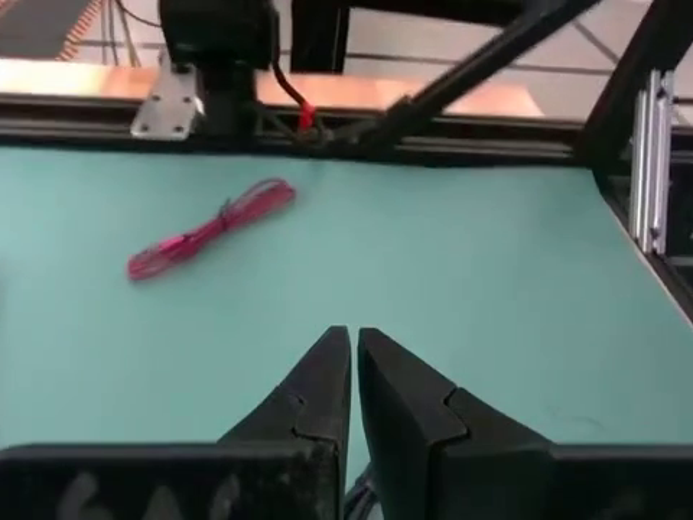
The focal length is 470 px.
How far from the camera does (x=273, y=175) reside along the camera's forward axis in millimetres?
415

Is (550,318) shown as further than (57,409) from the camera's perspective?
Yes

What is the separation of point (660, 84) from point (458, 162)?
175 mm

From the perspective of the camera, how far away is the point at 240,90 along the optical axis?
407mm

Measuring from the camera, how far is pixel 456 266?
1.211ft

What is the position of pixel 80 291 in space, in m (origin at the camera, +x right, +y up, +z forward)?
(-0.184, -0.021, 0.308)

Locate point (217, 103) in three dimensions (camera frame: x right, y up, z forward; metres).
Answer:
(-0.114, 0.138, 0.405)

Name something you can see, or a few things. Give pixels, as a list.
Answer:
- magenta cable [210,231]

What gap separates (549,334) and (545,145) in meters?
0.23

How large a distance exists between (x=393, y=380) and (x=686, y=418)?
0.32 m

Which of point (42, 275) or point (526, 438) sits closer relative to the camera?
point (526, 438)

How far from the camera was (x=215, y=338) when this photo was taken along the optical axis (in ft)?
0.98

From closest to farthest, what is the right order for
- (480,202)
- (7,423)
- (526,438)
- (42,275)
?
(526,438) < (7,423) < (42,275) < (480,202)

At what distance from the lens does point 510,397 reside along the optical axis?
11.74 inches

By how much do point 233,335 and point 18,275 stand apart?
6.32 inches

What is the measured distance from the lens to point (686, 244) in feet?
1.76

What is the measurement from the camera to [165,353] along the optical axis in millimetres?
286

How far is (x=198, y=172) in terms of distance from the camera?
406 mm
